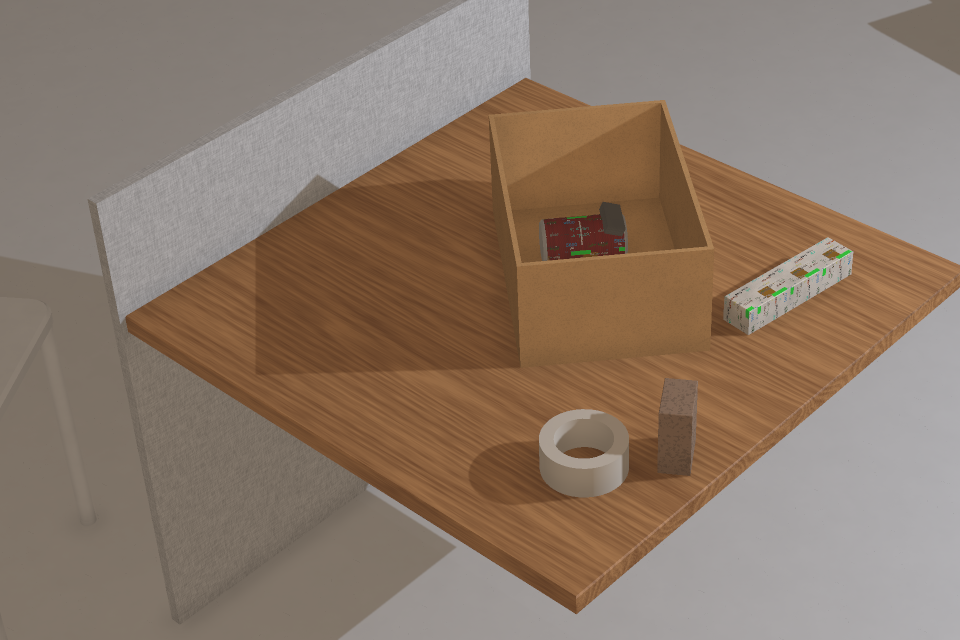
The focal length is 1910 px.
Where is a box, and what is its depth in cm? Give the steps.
Location: (677, 426)
Edges: (674, 474), (679, 379)
Span in pixels = √((679 - 674)² + (474 - 379)²) = 95 px
Physical span ≈ 12.0 cm
Depth = focal length × physical span / span in pixels = 1910 × 12.0 / 95 = 241.3 cm
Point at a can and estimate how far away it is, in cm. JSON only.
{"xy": [578, 238], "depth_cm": 272.1}
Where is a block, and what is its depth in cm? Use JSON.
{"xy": [612, 219], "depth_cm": 271.9}
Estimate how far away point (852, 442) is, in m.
3.37
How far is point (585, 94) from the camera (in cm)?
434.6
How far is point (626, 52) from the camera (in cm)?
448.9
